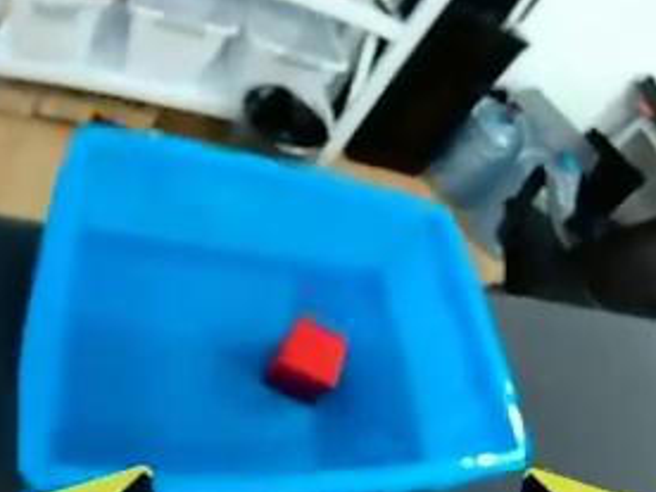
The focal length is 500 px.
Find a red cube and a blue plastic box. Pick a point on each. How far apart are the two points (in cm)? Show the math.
Red cube: at (307, 362), depth ≈ 24.8 cm
Blue plastic box: at (186, 250), depth ≈ 28.2 cm
Difference in the image plane ≈ 9.4 cm
Depth difference = 28.2 − 24.8 = 3.4 cm
Straight-line distance = √(difference in the image plane² + depth difference²) = √(9.4² + 3.4²) = 10.0 cm
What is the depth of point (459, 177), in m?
1.810
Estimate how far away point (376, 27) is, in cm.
118.5
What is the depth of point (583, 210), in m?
1.955
